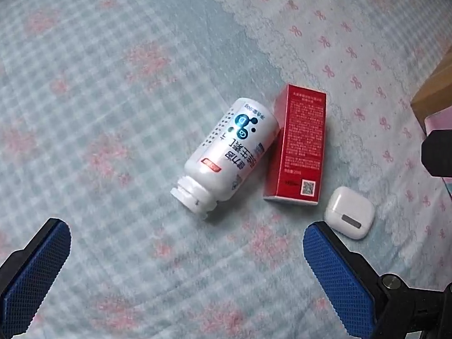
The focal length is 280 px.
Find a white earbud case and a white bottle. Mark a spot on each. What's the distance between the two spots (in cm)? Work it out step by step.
White earbud case: pixel (349, 213), depth ≈ 23.7 cm
White bottle: pixel (225, 156), depth ≈ 22.0 cm
Offset in the image plane ≈ 14.3 cm
Depth offset = 23.7 - 22.0 = 1.7 cm
Distance = √(offset in the image plane² + depth offset²) = √(14.3² + 1.7²) = 14.4 cm
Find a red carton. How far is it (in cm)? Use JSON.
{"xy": [298, 146], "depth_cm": 22.8}
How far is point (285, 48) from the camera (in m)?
0.290
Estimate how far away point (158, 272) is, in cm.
24.0
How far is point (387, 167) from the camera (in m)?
0.262
